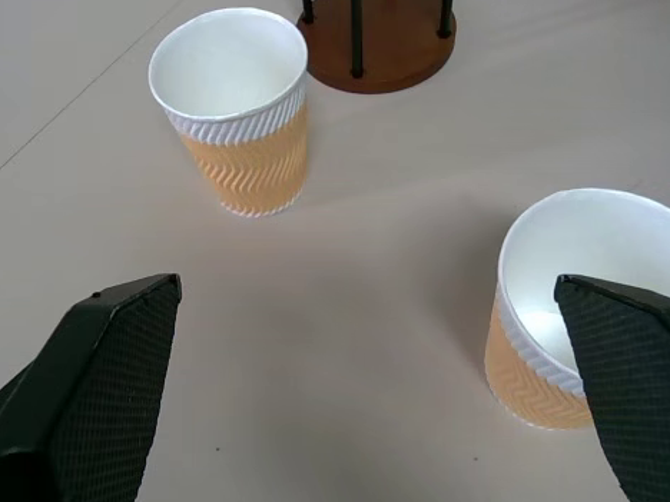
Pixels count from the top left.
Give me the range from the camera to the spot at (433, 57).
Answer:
I'd say 35.6 cm.
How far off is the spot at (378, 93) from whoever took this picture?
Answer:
Estimated at 35.4 cm.
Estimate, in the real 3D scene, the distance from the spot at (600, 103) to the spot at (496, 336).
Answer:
Approximately 19.5 cm.
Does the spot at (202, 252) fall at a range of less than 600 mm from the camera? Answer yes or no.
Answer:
yes
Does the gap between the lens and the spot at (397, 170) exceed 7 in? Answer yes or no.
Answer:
yes
